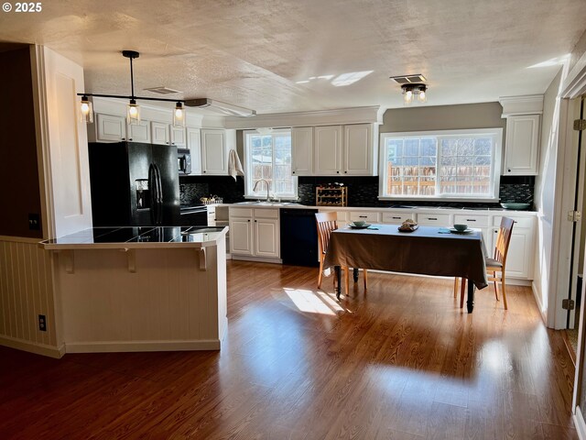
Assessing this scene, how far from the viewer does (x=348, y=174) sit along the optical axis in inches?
241

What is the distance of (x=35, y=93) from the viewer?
2.98 m

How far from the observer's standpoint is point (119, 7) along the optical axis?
7.48 ft

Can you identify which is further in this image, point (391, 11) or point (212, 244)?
point (212, 244)

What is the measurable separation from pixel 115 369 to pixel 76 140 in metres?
1.83

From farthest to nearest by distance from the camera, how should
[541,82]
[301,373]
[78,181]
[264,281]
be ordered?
[264,281], [541,82], [78,181], [301,373]

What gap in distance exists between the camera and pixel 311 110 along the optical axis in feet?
20.1

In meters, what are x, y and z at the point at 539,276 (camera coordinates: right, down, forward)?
(2.60, 0.59, 4.38)

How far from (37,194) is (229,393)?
2.01m

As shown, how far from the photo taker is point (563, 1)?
224 cm

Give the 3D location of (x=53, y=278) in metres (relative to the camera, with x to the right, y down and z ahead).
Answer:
(-1.80, 0.44, 3.12)

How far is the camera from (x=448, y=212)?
17.3 ft

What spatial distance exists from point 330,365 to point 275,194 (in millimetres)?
4244

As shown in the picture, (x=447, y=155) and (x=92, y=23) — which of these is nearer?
(x=92, y=23)

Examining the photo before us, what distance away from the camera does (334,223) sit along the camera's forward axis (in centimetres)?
517

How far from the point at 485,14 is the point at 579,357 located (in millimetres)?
2026

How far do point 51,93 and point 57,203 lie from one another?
0.81 m

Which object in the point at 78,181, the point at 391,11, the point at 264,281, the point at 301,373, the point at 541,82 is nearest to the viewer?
the point at 391,11

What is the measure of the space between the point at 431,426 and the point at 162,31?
9.36 ft

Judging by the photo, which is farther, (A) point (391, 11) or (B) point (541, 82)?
(B) point (541, 82)

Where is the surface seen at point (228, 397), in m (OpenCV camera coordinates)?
(-0.40, 1.10, 2.58)

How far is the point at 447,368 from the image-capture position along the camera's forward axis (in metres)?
2.95

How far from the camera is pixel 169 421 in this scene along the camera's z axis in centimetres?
235
